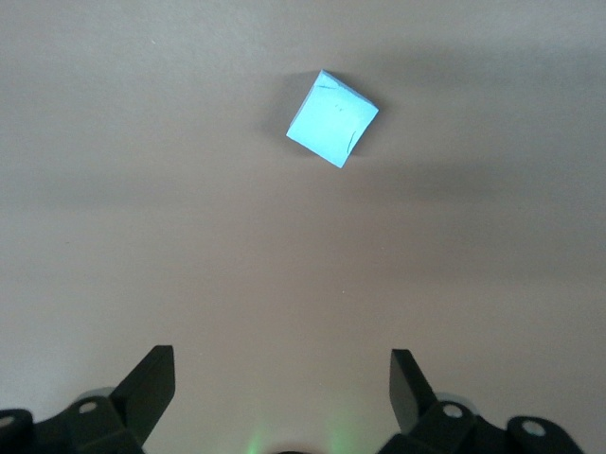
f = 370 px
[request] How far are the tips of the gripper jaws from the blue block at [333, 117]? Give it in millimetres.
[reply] The blue block at [333, 117] is located 237 millimetres from the end effector's fingertips.
